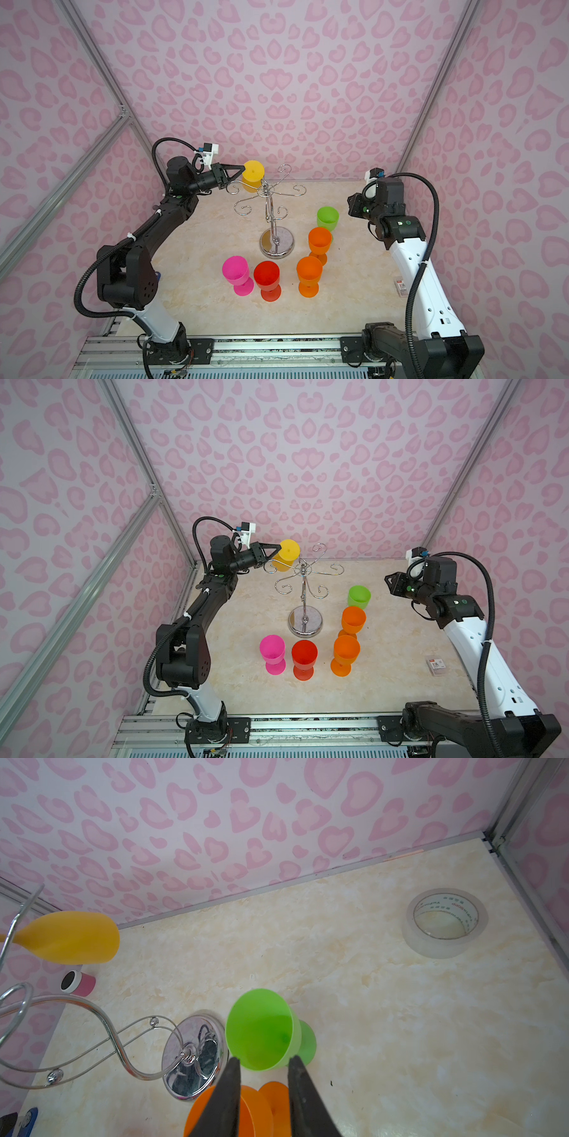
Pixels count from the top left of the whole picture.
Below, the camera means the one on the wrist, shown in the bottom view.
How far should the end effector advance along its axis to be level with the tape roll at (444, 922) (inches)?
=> Along the gripper's pointing direction, the tape roll at (444, 922) lies ahead of the fingertips by 11.0in.
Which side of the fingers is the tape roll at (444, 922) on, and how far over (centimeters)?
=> Compared with the fingertips, the tape roll at (444, 922) sits off to the side by 31.7cm to the right.
